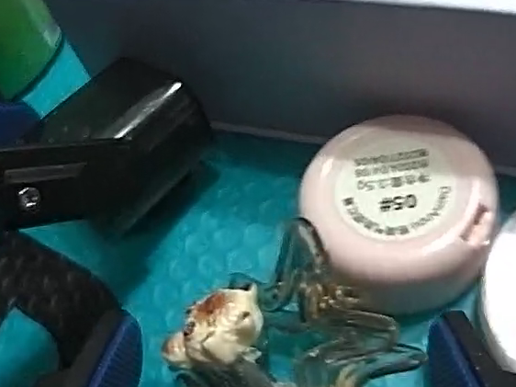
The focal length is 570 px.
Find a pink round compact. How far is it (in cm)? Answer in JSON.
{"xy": [398, 213], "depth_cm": 12.7}
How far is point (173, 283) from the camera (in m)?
0.15
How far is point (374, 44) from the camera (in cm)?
13.2
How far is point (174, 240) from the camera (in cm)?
16.3
